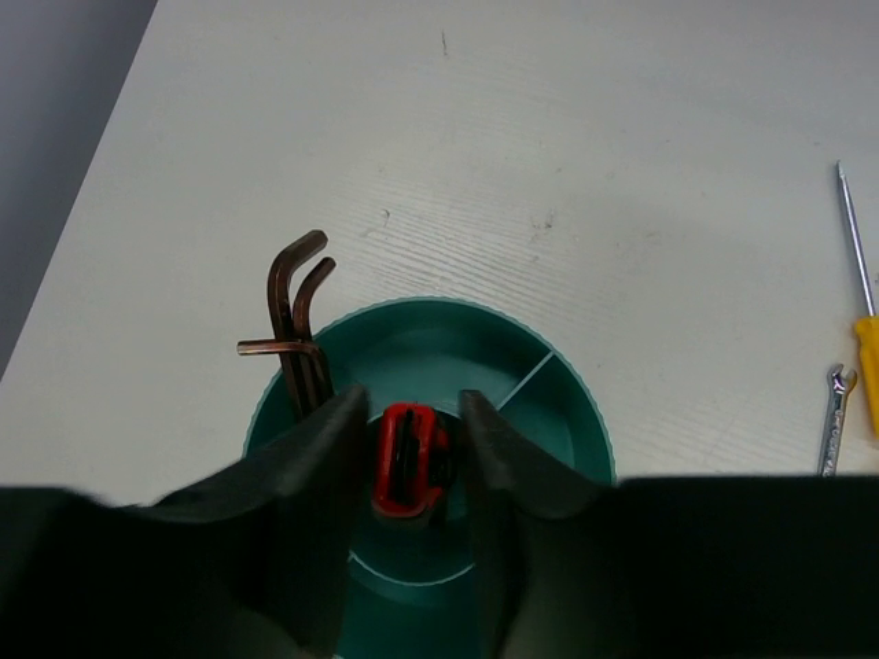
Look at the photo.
the orange-handled screwdriver at column 865, row 360 from gripper fingertips: 27.5 centimetres
the small wrench at column 834, row 412 left-right relation to gripper: right
tool tip to the small wrench at column 834, row 412 along axis: 7.2 centimetres
